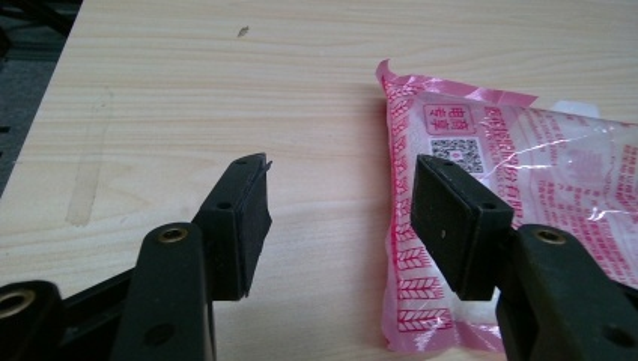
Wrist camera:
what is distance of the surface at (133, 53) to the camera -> I'd estimate 21.0 centimetres.
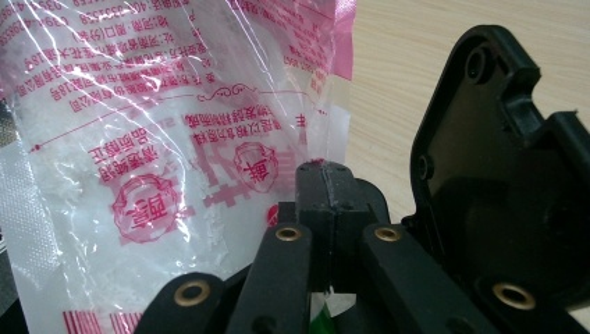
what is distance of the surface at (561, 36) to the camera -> I'd estimate 29.8 centimetres.
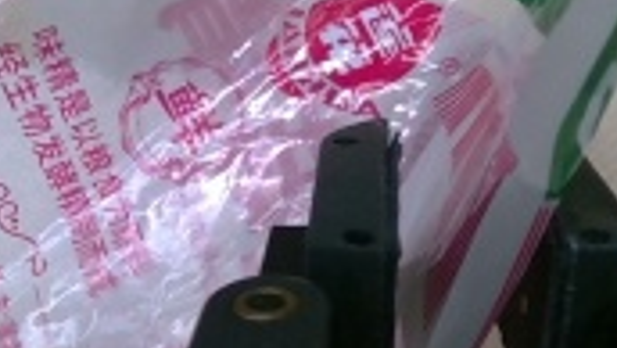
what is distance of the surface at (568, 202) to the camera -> I'd estimate 8.7 centimetres.
